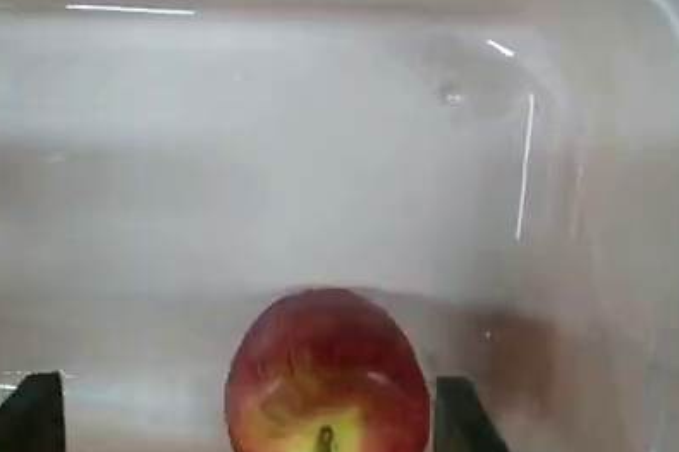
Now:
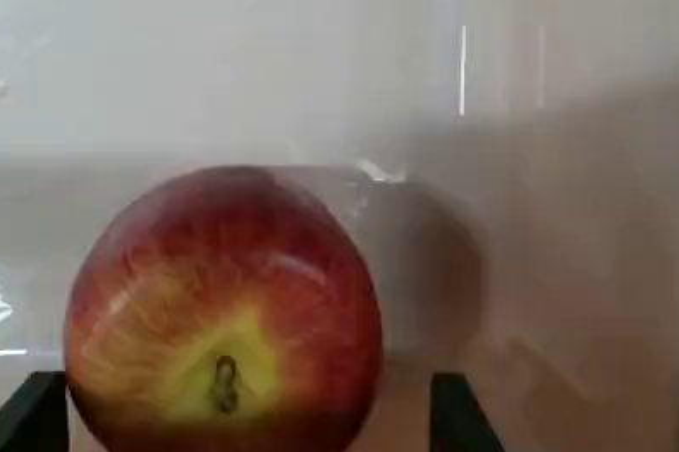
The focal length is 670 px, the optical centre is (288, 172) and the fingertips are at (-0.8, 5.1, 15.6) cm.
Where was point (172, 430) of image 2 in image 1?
out of view
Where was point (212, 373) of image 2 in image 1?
[317, 436]
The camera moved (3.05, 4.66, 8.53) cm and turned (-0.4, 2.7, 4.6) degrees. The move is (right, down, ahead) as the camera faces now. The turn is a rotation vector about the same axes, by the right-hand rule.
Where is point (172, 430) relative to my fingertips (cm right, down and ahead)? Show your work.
Same point in image 1: out of view, so can't triangulate
Estimated depth ≈ 14.3 cm
Right of the camera = (x - centre x) × depth / focal length = (172 - 288) × 14.3 / 670 = -2.5 cm
Down from the camera = (y - centre y) × depth / focal length = (430 - 172) × 14.3 / 670 = 5.5 cm
From the fingertips = (right, down, depth) - fingertips = (-2.5, 5.5, 14.3) - (-0.8, 5.1, 15.6) = (-1.7, 0.4, -1.3) cm
Between the fingers? yes
